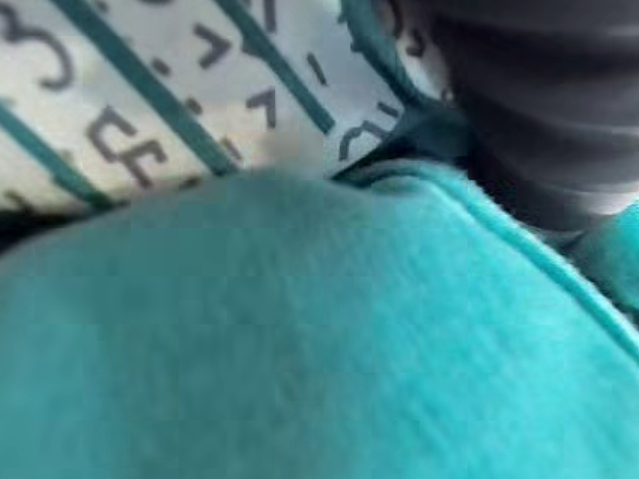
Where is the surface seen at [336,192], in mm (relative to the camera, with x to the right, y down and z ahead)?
(2, -6, 62)

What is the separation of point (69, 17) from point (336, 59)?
0.100 ft

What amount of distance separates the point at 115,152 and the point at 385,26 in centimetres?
3.9

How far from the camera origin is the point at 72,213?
0.196 ft

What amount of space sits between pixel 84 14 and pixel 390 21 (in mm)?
36

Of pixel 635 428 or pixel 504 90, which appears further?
pixel 504 90

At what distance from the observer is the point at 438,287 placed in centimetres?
5.4

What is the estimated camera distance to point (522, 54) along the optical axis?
0.057 meters

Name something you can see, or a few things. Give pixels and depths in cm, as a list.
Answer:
- teal cloth (340, 431): 4.9 cm

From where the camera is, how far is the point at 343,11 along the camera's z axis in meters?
0.059

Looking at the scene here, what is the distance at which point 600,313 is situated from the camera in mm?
53

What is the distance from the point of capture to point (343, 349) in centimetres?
5.2

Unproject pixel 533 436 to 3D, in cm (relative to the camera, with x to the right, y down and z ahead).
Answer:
(2.3, 2.1, 4.8)

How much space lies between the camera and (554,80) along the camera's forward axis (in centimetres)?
5.6

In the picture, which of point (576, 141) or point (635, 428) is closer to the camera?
point (635, 428)

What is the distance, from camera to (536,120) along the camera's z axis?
6.2cm
